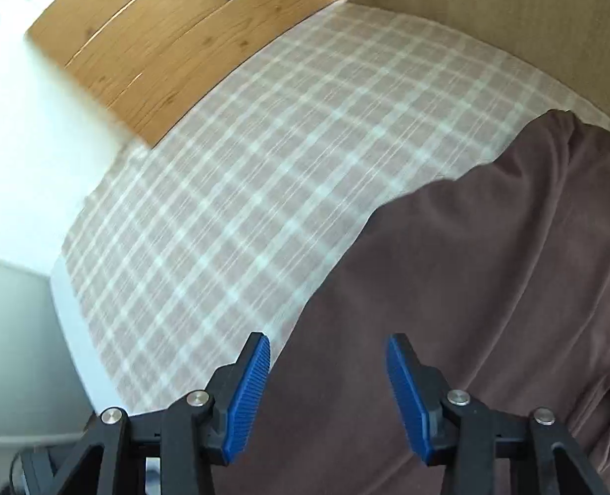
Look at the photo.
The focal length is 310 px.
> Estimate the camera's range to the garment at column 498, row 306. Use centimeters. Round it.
The camera is 23cm from the garment at column 498, row 306.
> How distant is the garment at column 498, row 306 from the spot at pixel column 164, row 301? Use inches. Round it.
14in or so.
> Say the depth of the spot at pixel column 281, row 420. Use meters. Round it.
It's 0.26m away.
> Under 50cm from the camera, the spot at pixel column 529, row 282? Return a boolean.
true
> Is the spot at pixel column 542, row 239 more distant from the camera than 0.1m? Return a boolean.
true
